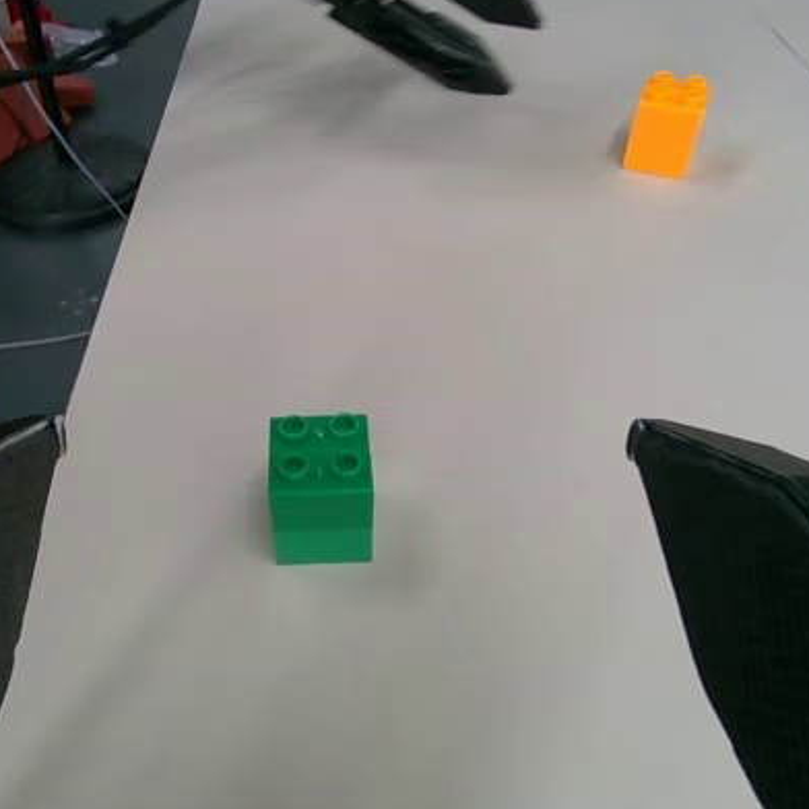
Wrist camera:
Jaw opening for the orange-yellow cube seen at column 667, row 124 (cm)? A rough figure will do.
Maybe 3 cm.
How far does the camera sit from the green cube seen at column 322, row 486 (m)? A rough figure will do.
Maybe 0.23 m.
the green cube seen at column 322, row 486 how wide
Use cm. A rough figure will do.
3 cm wide.
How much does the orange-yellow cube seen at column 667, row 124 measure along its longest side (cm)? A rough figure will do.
Somewhere around 5 cm.
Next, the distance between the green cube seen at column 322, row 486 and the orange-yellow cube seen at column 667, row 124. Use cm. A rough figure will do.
About 28 cm, straight-line.
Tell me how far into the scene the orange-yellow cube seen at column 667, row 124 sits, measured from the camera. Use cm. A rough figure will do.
Estimated at 39 cm.
